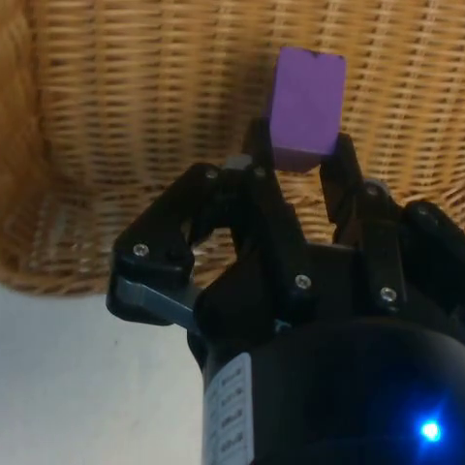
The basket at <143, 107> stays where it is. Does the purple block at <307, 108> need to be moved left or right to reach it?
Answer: Left
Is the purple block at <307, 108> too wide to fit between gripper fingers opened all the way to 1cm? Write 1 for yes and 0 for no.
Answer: 1
